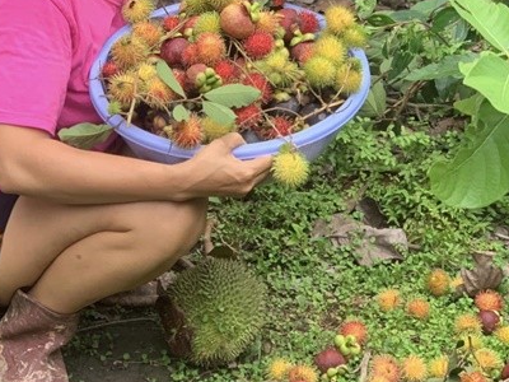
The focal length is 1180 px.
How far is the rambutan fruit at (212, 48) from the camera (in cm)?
248.4
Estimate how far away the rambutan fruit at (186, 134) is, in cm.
236.7
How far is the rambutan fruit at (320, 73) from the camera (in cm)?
248.2
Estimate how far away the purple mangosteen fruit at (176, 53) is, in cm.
254.1
